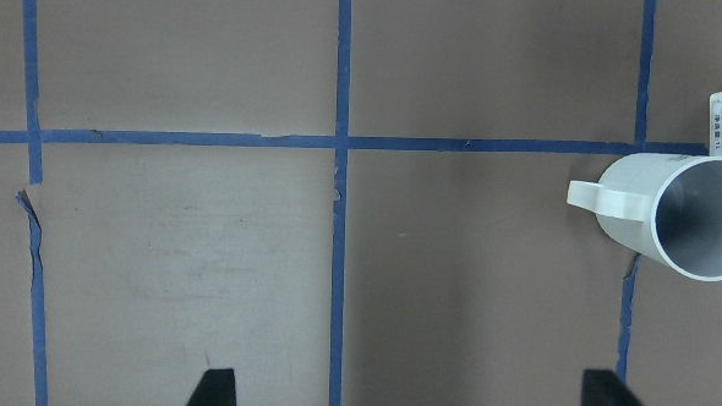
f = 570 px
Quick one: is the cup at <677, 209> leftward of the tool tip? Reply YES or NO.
NO
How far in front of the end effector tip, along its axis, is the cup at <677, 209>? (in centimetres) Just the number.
29.6
